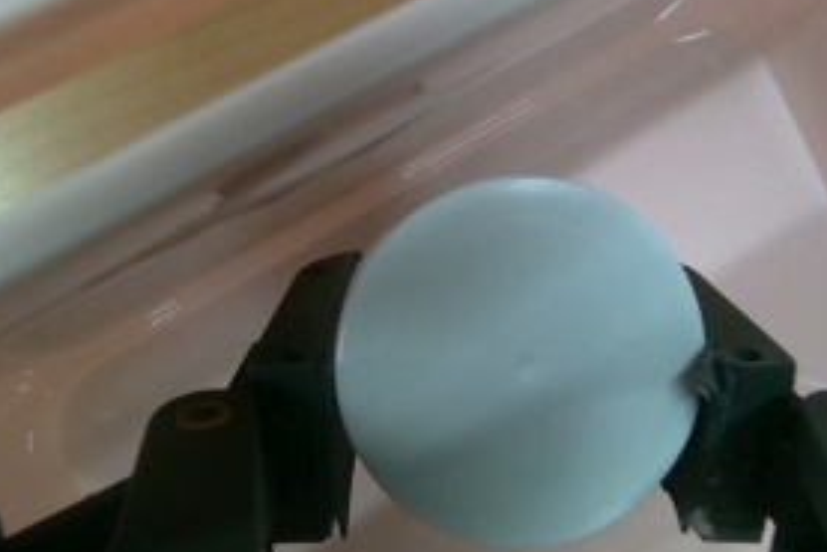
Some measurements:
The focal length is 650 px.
[request] Looking through the camera, how would the box at pixel [825, 114] have to move, left/right, up/down and forward/back, to end up at the pale blue ball at pixel [520, 359]?
A: 9.5 cm to the right, 5.1 cm up, 9.4 cm back
B: 9.5 cm to the left, 5.1 cm up, 9.4 cm back
C: 9.5 cm to the right, 5.1 cm down, 9.4 cm back
D: 9.5 cm to the left, 5.1 cm down, 9.4 cm back
[reply] D
[request] Does the pale blue ball stay within the width that fits between gripper fingers opened to 2 cm?
A: No
B: Yes
[reply] A
